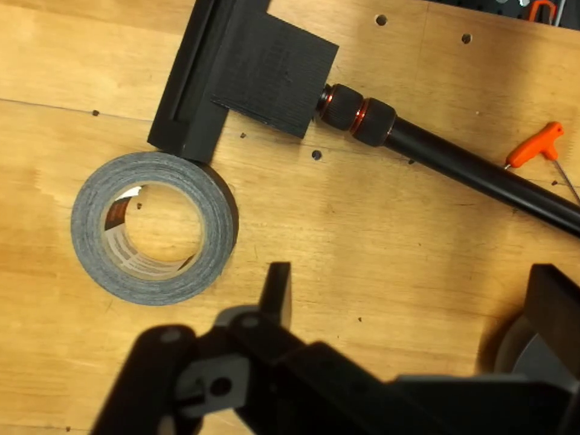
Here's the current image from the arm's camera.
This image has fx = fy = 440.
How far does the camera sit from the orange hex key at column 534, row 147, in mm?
398
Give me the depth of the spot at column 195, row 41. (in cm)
35.3
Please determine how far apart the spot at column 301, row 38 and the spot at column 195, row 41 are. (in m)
0.083
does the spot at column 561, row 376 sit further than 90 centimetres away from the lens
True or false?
False.
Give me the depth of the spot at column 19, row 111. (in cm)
40.1
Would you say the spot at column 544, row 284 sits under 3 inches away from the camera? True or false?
False.
